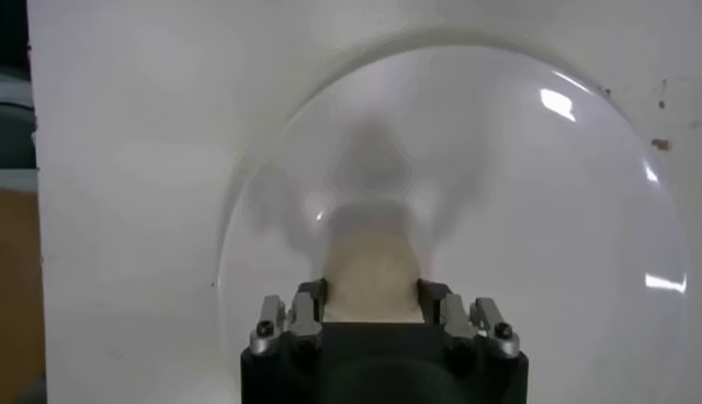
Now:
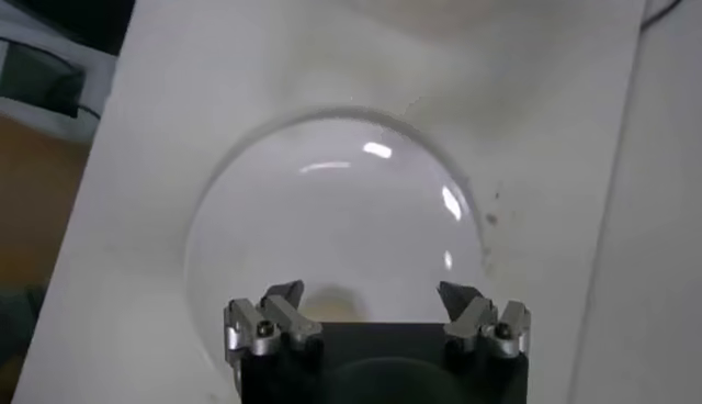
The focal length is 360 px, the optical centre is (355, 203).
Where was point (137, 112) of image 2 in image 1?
[89, 142]
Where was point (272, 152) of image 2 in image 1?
[306, 141]
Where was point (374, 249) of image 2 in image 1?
[498, 243]
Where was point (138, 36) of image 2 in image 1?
[50, 23]
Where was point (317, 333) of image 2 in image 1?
on the gripper
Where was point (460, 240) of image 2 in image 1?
[629, 194]
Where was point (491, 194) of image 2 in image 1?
[656, 107]
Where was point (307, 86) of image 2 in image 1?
[328, 21]
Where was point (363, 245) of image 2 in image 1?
[481, 242]
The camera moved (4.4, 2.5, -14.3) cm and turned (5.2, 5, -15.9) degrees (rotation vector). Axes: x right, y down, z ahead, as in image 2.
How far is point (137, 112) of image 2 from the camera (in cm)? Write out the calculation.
Same point in image 1: (89, 142)
Lens distortion: small
Without the rotation = (89, 142) rotated by (-5.2, -5, 15.9) degrees = (68, 94)
Shift in x = 68 - 137 = -69 px
Pixels from centre = 68 - 355 = -287 px
Depth = (focal length * move right - pixels from centre * move ahead) / shift = (360 * 4.4 - (-287) * (-14.3)) / (-69) = (1584 - 4104.1) / (-69) = -2520.1 / (-69) = 36.5 cm
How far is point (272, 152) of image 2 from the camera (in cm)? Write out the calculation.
Same point in image 1: (306, 141)
Lens distortion: small
Without the rotation = (306, 141) rotated by (-5.2, -5, 15.9) degrees = (289, 158)
Shift in x = 289 - 272 = 17 px
Pixels from centre = 289 - 355 = -66 px
Depth = (focal length * move right - pixels from centre * move ahead) / shift = (360 * 4.4 - (-66) * (-14.3)) / 17 = (1584 - 943.8) / 17 = 640.2 / 17 = 37.7 cm
